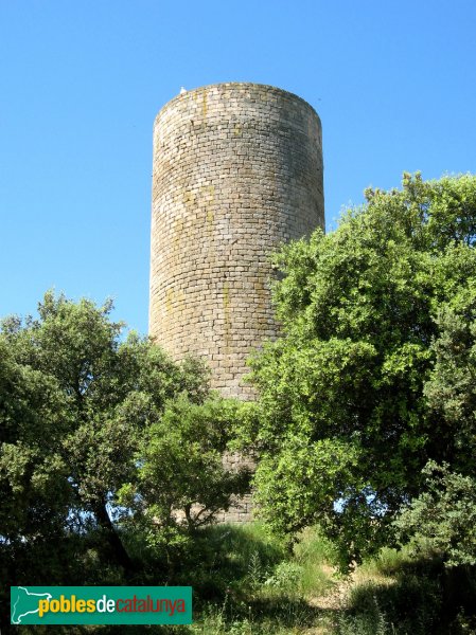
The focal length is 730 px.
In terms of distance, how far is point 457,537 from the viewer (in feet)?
35.8

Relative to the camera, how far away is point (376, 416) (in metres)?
12.0

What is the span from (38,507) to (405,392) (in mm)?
6427

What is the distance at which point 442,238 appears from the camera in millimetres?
14242

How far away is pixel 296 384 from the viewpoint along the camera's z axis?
41.0ft

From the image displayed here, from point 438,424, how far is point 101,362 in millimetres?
6868

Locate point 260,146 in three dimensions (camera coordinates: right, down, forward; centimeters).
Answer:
(64, -492, 2109)

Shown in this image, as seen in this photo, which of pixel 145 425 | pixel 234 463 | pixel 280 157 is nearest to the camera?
pixel 145 425

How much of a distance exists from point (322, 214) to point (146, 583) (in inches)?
512

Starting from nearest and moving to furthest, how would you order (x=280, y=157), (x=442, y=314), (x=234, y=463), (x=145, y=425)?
(x=442, y=314) → (x=145, y=425) → (x=234, y=463) → (x=280, y=157)

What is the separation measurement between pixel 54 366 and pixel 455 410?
311 inches

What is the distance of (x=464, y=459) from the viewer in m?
11.7

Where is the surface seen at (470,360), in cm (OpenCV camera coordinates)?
(363, 67, 1149)

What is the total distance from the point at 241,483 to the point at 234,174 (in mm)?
10000

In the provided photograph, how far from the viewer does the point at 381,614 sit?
448 inches

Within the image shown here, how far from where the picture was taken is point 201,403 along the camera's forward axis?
16.0m

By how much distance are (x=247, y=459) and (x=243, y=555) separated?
276 cm

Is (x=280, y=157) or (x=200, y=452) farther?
(x=280, y=157)

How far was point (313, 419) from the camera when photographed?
1265cm

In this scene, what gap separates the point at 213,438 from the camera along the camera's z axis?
13938mm

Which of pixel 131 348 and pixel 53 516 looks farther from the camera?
pixel 131 348

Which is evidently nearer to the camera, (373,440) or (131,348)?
(373,440)

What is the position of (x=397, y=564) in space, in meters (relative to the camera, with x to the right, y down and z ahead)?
(3.19, 4.97, 14.75)
